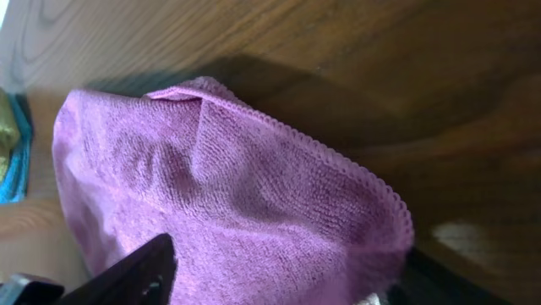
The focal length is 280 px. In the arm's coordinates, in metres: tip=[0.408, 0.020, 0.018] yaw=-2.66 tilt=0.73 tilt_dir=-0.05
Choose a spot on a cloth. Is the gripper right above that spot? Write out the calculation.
Cloth: pixel (179, 164)
Going straight down, the gripper lands at: (292, 237)
Offset right in the image ≈ -0.065 m
Offset up in the image ≈ 0.024 m
Image right, in the arm's axes = (cos(yaw), sin(yaw)) = (cos(-2.66), sin(-2.66)) = (-0.886, -0.463)
Image up, in the arm's axes = (-sin(yaw), cos(yaw)) = (0.463, -0.886)
Move = offset right · image right + offset up · image up = -0.065 · (-0.886, -0.463) + 0.024 · (0.463, -0.886) = (0.069, 0.009) m
Goal = tip + move = (0.408, 0.020) + (0.069, 0.009) = (0.477, 0.029) m
Length of the move = √(0.069² + 0.009²) = 0.070 m
Lined up (within 0.02 m)? 0.070 ≥ 0.02, so no
